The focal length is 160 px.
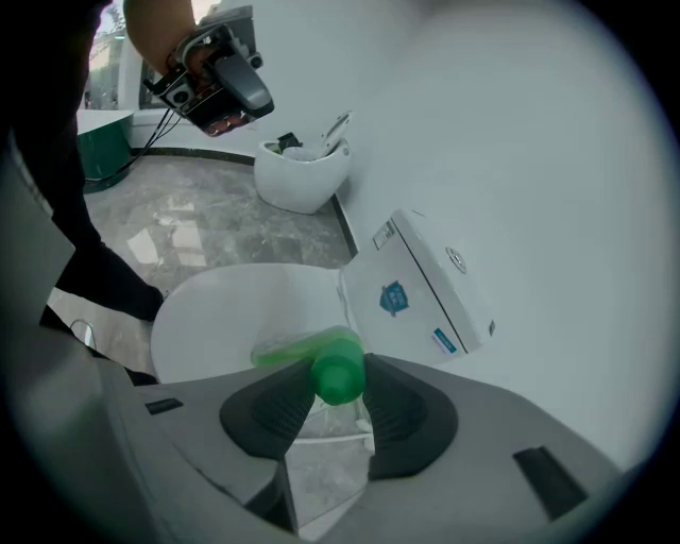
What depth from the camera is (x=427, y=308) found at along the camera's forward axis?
0.978ft

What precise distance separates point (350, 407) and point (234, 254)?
3.599ft

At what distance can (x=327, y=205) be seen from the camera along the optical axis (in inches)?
63.64

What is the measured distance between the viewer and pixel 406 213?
0.366 meters

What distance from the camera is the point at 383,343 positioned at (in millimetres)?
390

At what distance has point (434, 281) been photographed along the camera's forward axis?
11.46 inches

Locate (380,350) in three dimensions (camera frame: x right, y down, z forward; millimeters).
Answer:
(111, 211, 396)

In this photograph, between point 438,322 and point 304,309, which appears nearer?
point 438,322

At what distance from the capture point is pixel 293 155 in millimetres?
966

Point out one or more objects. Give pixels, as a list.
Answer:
- green cap [341,381]

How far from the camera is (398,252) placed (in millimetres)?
362

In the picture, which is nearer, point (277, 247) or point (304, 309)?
point (304, 309)

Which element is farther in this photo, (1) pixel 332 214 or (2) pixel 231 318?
(1) pixel 332 214

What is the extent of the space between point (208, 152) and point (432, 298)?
7.800 ft

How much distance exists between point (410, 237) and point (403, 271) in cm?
7.9

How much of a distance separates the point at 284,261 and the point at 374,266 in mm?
793

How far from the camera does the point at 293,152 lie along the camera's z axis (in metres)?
0.952

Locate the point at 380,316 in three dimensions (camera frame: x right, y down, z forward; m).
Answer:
(0.106, 0.115, 0.397)
